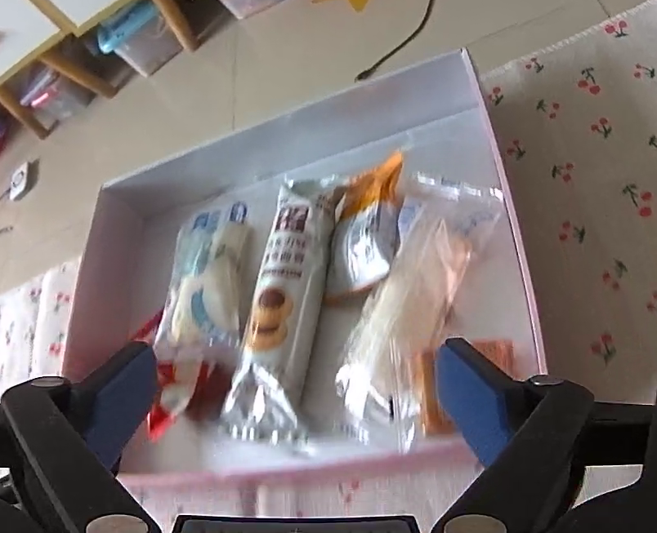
Q1. If I'm looking through this camera, how far away is pixel [91, 304]?
a. 50.6 centimetres b. 23.9 centimetres c. 34.8 centimetres d. 73.7 centimetres
A1. c

Q2. If I'm looking through this camera, how far away is pixel [45, 412]?
a. 8.2 centimetres b. 5.4 centimetres
A2. a

Q3. If I'm looking through this camera, how far away is pixel [58, 312]?
a. 41.8 centimetres b. 21.8 centimetres c. 11.4 centimetres
A3. a

